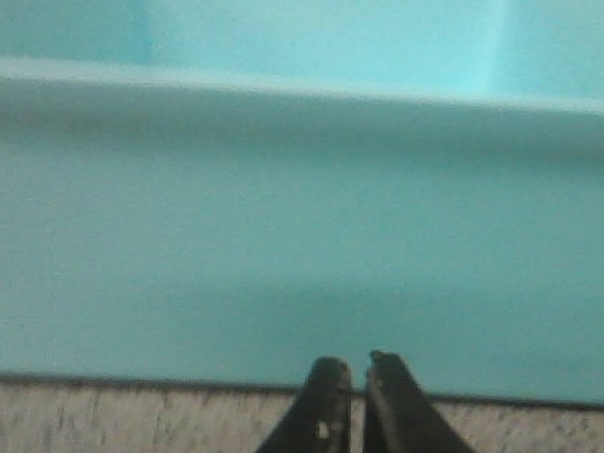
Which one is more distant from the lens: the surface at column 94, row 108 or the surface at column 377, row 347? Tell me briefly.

The surface at column 377, row 347 is further away.

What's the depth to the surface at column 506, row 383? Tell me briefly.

About 20.4 centimeters.

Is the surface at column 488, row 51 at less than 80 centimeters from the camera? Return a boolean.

True

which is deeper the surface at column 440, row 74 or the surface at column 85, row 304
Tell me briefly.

the surface at column 440, row 74

